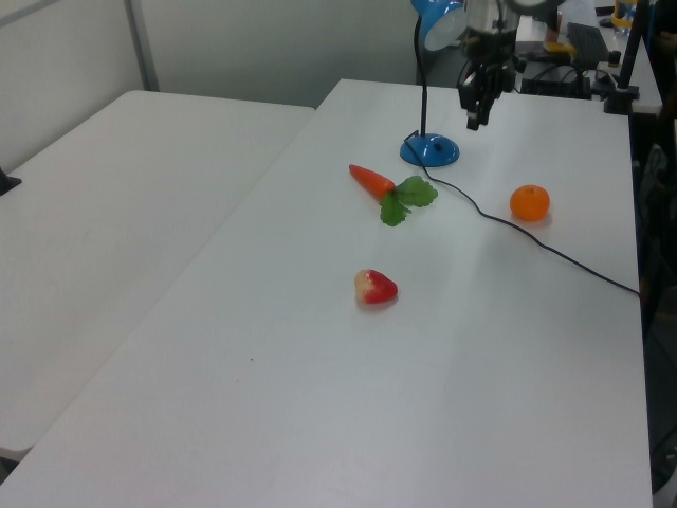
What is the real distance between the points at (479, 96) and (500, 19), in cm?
13.7
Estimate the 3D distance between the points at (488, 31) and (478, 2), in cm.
4.9
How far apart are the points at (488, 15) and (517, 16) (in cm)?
5.0
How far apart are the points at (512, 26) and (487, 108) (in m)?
0.163
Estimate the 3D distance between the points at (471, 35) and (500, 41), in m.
0.050
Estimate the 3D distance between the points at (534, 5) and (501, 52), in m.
0.160
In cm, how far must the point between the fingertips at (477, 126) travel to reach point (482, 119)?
1.7
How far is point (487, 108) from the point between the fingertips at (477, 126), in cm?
3.5
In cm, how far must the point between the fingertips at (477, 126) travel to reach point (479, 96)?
7.1
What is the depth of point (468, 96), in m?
1.088
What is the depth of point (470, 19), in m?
1.047
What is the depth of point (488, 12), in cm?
101.6
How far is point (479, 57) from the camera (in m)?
1.066
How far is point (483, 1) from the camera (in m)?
1.011
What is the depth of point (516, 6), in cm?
92.2
